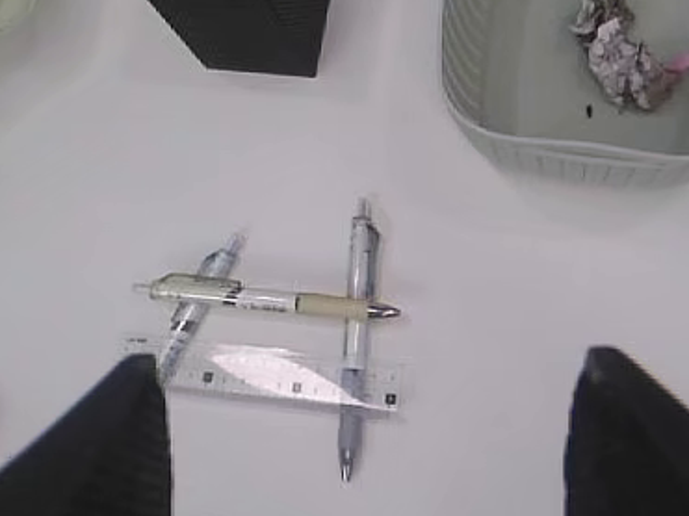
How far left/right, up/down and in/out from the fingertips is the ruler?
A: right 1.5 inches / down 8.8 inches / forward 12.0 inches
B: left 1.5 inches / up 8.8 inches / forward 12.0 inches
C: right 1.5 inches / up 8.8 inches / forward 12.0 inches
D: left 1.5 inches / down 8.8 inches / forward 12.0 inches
D
